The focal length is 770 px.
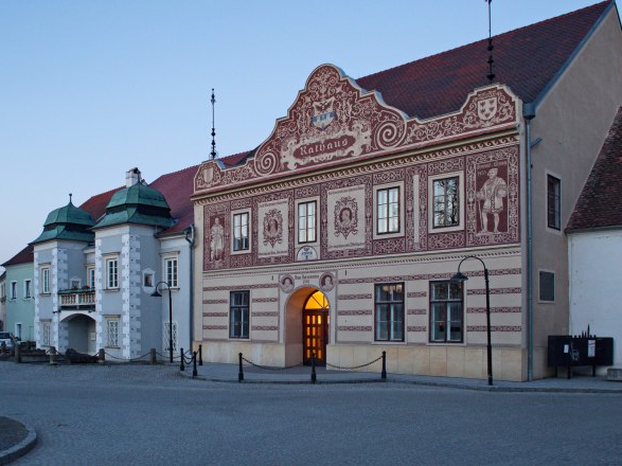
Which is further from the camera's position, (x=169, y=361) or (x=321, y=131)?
(x=169, y=361)

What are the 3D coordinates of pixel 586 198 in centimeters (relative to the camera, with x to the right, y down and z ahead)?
(871, -109, 2501)

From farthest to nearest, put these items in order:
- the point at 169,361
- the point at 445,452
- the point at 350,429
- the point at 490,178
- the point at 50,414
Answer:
1. the point at 169,361
2. the point at 490,178
3. the point at 50,414
4. the point at 350,429
5. the point at 445,452

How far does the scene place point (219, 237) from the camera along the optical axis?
105ft

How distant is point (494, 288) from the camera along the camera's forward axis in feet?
74.7

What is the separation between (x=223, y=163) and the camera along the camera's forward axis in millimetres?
32415

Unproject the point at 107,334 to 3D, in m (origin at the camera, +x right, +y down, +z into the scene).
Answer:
(-9.43, 4.69, 35.47)

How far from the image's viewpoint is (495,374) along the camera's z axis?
22.5 m

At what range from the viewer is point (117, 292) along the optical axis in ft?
115

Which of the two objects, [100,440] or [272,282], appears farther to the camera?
[272,282]

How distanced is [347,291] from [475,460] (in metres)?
16.5

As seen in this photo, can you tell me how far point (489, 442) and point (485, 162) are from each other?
12.9 metres

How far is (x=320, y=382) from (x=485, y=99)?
31.7 feet

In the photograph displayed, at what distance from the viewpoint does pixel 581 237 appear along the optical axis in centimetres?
2426

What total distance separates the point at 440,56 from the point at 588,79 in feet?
21.0

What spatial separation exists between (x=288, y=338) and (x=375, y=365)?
179 inches

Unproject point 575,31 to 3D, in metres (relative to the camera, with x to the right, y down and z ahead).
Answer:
(8.79, -6.71, 26.24)

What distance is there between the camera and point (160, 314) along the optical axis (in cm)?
3491

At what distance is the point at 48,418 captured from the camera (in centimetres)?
1494

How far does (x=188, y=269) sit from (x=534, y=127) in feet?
53.8

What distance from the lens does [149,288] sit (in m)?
34.7

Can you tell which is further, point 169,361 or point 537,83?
point 169,361

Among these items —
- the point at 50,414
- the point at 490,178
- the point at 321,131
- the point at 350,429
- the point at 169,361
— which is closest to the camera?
the point at 350,429
